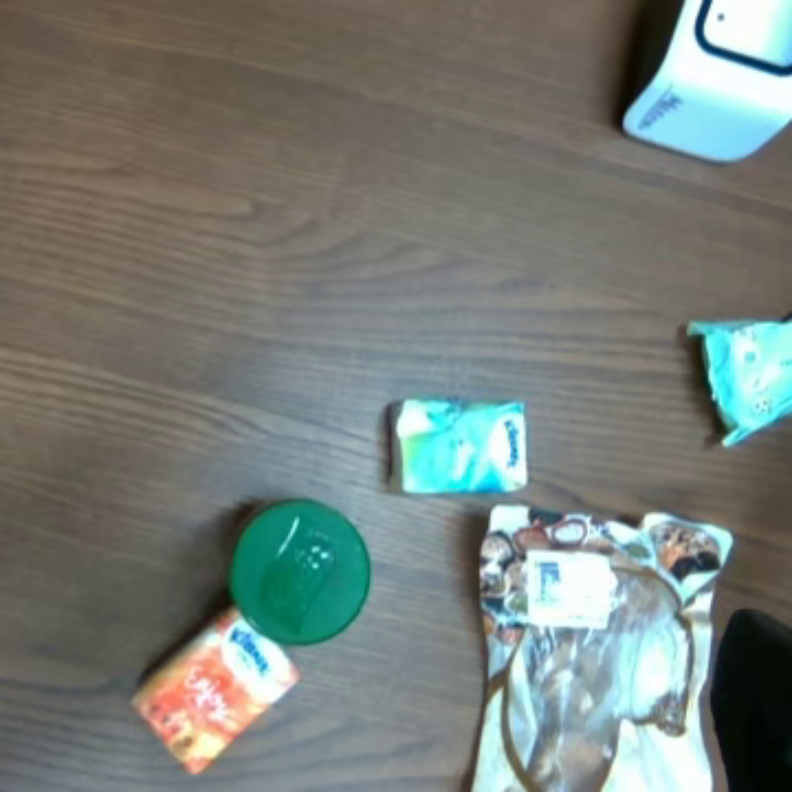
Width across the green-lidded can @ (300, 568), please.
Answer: 6.2 centimeters
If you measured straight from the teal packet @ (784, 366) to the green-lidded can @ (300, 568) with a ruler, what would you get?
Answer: 32.0 centimeters
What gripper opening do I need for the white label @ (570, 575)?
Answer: 4.5 centimeters
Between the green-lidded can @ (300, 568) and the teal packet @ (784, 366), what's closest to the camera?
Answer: the green-lidded can
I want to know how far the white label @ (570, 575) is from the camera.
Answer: 39.5 centimeters
